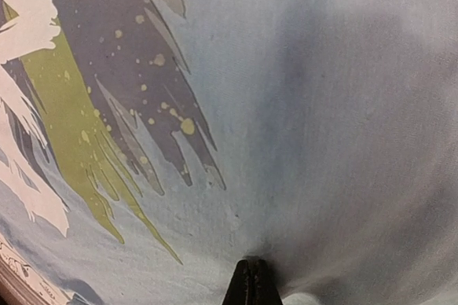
The end effector points straight at the T-shirt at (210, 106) after shifting 1.3 cm left and 6.1 cm up.
The camera is separated from the T-shirt by 7.8 cm.
